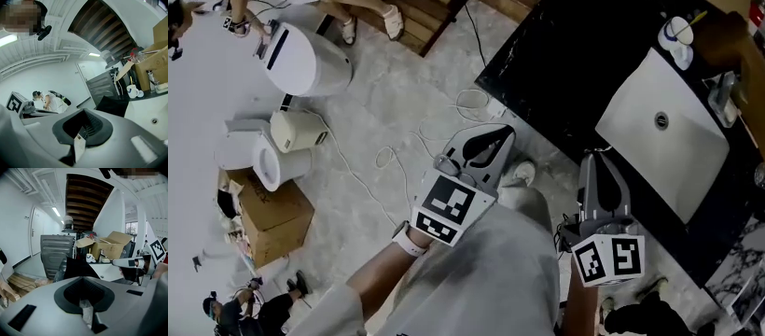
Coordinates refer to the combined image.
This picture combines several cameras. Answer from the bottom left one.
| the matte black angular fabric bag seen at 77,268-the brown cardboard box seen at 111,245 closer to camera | the matte black angular fabric bag |
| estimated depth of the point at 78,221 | 212 cm |
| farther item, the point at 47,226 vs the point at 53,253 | the point at 47,226 |
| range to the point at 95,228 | 229 cm |
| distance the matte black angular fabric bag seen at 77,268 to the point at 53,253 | 55 cm |
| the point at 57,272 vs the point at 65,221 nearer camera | the point at 57,272 |
